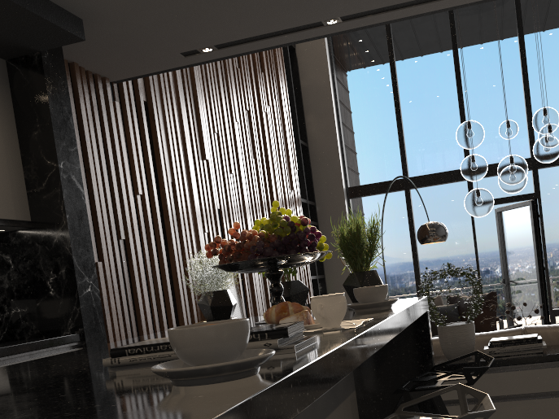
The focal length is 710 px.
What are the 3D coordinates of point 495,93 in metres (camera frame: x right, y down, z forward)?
(2.91, -1.55, 9.90)

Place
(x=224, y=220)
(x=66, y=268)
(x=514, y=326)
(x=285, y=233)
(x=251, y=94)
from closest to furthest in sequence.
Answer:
(x=285, y=233), (x=66, y=268), (x=514, y=326), (x=224, y=220), (x=251, y=94)

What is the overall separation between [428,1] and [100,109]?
6.52ft

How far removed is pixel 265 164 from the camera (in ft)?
25.1

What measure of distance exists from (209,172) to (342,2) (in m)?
2.43

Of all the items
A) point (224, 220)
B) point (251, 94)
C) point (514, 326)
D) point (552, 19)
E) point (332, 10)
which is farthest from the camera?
point (552, 19)

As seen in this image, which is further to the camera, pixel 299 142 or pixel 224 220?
pixel 299 142

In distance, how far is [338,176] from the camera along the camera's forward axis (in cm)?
1016

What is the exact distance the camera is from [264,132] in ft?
25.2

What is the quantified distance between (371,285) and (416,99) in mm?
8165

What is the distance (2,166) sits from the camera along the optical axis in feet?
11.8

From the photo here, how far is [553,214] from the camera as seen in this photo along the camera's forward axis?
376 inches

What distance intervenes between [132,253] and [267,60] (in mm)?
4297

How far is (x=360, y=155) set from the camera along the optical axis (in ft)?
34.0

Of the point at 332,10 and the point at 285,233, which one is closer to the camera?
the point at 285,233

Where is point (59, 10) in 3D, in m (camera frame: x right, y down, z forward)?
(-0.99, -0.88, 3.50)

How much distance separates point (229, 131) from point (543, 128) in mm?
2703

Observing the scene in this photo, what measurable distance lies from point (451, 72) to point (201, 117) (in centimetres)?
520

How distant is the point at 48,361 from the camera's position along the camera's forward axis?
1.64 metres

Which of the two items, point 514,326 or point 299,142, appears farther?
point 299,142

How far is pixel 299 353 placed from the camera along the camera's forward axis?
1047 mm

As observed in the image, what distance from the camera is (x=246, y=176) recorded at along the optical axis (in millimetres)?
6932

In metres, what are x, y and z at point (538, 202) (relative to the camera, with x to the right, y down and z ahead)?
(3.48, -0.09, 9.59)
